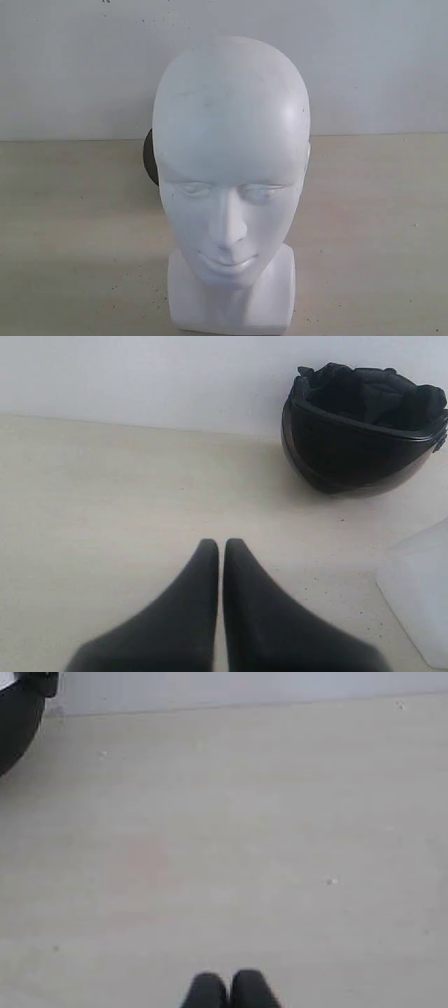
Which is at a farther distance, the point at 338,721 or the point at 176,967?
the point at 338,721

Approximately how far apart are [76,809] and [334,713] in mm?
282

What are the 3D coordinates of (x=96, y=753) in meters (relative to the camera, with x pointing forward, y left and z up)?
(0.613, 0.123, 0.084)

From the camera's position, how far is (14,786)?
570mm

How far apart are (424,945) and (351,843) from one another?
11.2 centimetres

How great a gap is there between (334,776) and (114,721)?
0.260m

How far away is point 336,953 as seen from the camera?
364mm

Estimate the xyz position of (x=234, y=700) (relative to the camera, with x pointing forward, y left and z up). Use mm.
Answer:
(667, -11, 146)

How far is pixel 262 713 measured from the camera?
66.0 cm

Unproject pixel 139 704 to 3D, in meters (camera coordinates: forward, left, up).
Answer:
(0.677, 0.090, 0.144)

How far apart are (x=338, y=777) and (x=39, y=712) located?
248 mm

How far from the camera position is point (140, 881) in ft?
1.436

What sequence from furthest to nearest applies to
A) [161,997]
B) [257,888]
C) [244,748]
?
[244,748]
[257,888]
[161,997]

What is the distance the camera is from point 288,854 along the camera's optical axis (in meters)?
0.450

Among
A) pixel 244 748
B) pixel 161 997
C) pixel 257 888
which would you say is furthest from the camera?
pixel 244 748

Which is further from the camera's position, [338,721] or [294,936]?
[338,721]

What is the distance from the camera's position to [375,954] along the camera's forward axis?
360 mm

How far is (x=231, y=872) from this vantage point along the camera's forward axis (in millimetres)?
437

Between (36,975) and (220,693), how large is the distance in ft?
1.272

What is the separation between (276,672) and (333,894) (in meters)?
0.314

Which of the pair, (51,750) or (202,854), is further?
(51,750)

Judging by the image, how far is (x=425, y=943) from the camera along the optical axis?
1.196ft

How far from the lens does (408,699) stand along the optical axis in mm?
655
